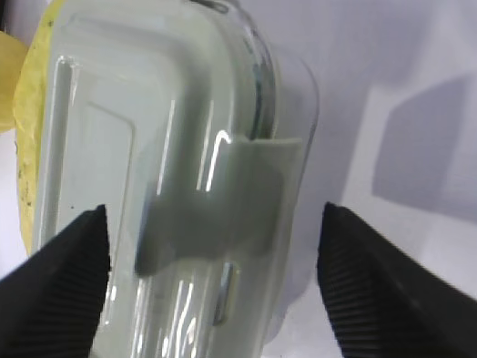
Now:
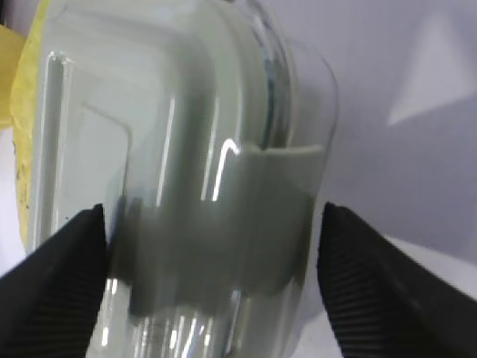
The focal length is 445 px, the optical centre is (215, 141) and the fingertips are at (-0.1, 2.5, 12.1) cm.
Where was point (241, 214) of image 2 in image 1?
[232, 194]
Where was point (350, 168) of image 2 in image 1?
[330, 159]
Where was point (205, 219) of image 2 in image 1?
[200, 200]
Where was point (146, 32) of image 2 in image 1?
[148, 38]
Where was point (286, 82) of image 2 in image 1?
[271, 83]
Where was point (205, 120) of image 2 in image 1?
[201, 115]
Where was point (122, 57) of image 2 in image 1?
[127, 60]
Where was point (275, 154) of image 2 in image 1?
[261, 144]
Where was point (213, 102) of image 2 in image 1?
[208, 99]
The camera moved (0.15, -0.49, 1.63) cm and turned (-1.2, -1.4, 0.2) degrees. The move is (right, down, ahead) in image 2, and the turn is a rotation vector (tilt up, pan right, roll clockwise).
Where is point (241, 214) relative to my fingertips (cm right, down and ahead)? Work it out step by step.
Match in image 1: (232, 194)
Lens distortion: small
Without the rotation = (232, 194) rotated by (1.2, 1.4, -0.2) degrees = (243, 185)
Disparity in y = 185 - 214 = -29 px
Pixels from centre = 185 - 141 = 44 px
Depth = (focal length · move down - pixels from centre · move ahead) / disparity = (445 · (-0.49) - 44 · 1.63) / (-29) = (-218.05 - 71.72) / (-29) = -289.77 / (-29) = 10.0 cm
Right of the camera = (x - centre x) · depth / focal length = (241 - 215) · 10.0 / 445 = 0.6 cm
Down from the camera = (y - centre y) · depth / focal length = (214 - 141) · 10.0 / 445 = 1.6 cm
Offset = (right, down, depth) - fingertips = (0.6, 1.6, 10.0) - (-0.1, 2.5, 12.1) = (0.7, -0.9, -2.1) cm
Between the fingers? maybe
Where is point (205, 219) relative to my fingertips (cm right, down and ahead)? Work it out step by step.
Match in image 1: (200, 200)
Lens distortion: small
Without the rotation = (200, 200) rotated by (1.2, 1.4, -0.2) degrees = (211, 191)
Disparity in y = 191 - 219 = -28 px
Pixels from centre = 191 - 141 = 50 px
Depth = (focal length · move down - pixels from centre · move ahead) / disparity = (445 · (-0.49) - 50 · 1.63) / (-28) = (-218.05 - 81.5) / (-28) = -299.55 / (-28) = 10.7 cm
Right of the camera = (x - centre x) · depth / focal length = (205 - 215) · 10.7 / 445 = -0.2 cm
Down from the camera = (y - centre y) · depth / focal length = (219 - 141) · 10.7 / 445 = 1.9 cm
Offset = (right, down, depth) - fingertips = (-0.2, 1.9, 10.7) - (-0.1, 2.5, 12.1) = (-0.1, -0.6, -1.4) cm
Between the fingers? maybe
